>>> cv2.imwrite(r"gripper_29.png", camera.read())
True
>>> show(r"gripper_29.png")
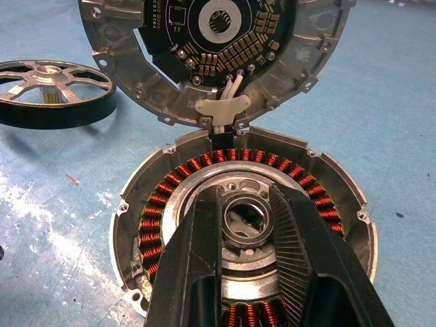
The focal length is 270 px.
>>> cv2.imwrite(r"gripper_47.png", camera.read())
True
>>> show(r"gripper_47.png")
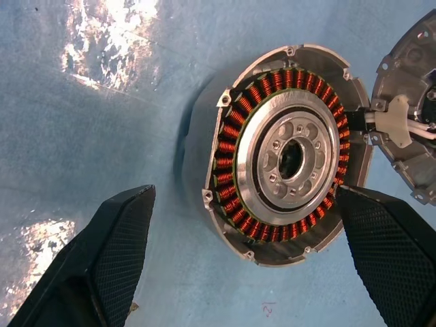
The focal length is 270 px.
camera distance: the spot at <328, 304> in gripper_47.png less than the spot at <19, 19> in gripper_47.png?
No.
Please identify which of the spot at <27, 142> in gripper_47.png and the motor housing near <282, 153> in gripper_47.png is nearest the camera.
The spot at <27, 142> in gripper_47.png.
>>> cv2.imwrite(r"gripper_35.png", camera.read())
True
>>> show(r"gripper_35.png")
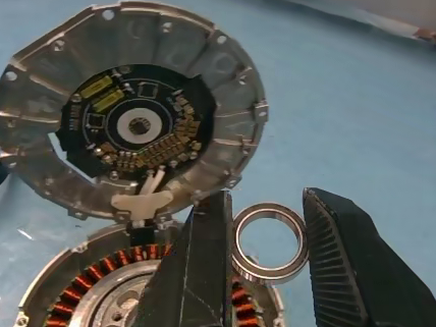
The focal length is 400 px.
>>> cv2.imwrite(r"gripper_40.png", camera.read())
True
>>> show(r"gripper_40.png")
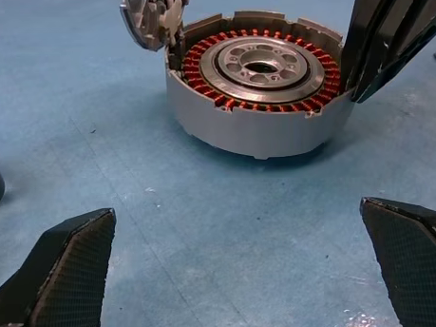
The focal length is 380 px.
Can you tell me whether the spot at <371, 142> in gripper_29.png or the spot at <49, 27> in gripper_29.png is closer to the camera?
The spot at <371, 142> in gripper_29.png.
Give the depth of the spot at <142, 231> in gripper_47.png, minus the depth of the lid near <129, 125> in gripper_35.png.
-0.060 m.
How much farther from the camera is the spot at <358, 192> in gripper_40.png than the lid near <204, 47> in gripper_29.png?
0.059 m.
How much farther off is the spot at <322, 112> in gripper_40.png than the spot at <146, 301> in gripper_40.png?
0.032 m.
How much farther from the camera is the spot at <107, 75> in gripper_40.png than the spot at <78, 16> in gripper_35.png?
0.113 m.
